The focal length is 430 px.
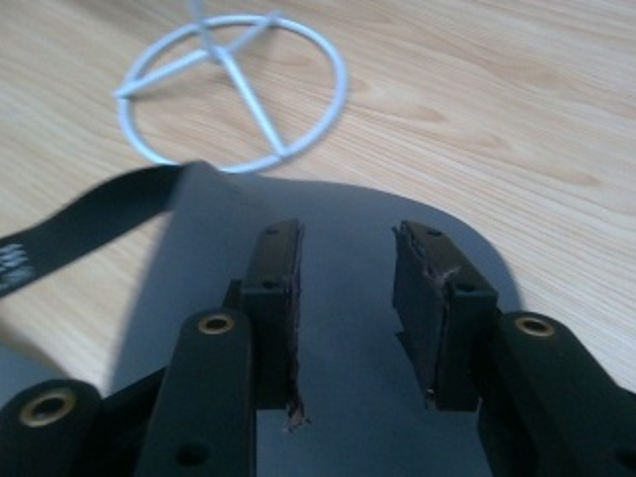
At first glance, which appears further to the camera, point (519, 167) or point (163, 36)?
point (163, 36)

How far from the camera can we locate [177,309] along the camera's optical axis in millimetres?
194

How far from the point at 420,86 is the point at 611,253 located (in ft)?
0.445

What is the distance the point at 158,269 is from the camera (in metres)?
0.205

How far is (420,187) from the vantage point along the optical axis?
0.225 metres

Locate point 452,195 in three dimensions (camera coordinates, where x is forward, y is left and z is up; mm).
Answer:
(222, -68, 22)

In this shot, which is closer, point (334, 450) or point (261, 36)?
point (334, 450)

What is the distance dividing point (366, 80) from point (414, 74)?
29 mm

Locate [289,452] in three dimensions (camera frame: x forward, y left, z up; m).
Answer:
(0.161, 0.011, -0.080)

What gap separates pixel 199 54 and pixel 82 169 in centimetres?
9.3

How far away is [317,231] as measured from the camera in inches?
8.30

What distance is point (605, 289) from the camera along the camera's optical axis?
0.642 ft

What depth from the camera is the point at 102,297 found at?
202mm

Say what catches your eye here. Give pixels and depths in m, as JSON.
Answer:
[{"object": "black strap", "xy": [52, 243], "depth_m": 0.211}, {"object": "grey brim", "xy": [342, 328], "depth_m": 0.188}]

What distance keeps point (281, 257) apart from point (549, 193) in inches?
7.22

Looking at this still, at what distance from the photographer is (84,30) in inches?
11.82

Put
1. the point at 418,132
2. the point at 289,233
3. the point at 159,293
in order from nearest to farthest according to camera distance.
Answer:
the point at 289,233
the point at 159,293
the point at 418,132

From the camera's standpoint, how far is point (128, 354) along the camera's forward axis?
186mm
